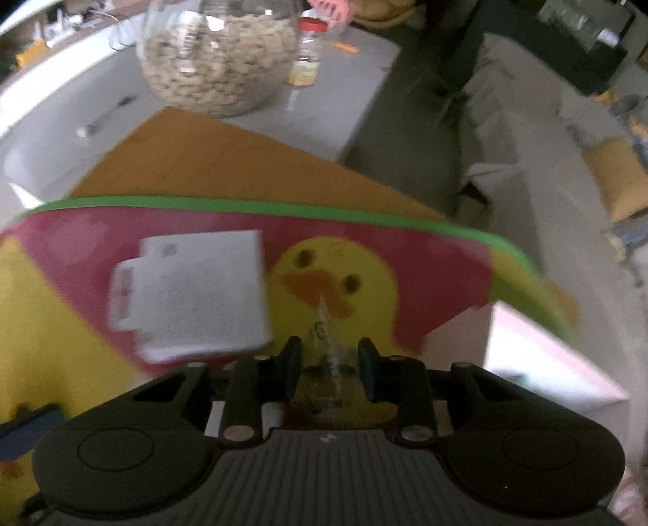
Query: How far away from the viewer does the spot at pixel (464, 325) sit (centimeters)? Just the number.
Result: 15.2
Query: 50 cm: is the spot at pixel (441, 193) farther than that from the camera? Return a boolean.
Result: true
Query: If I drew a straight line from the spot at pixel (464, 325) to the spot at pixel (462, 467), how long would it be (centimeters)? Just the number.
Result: 12.1
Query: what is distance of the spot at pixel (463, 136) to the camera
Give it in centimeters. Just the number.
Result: 117.4
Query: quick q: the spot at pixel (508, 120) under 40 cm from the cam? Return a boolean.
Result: false
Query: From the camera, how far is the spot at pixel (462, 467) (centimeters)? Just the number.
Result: 4.3
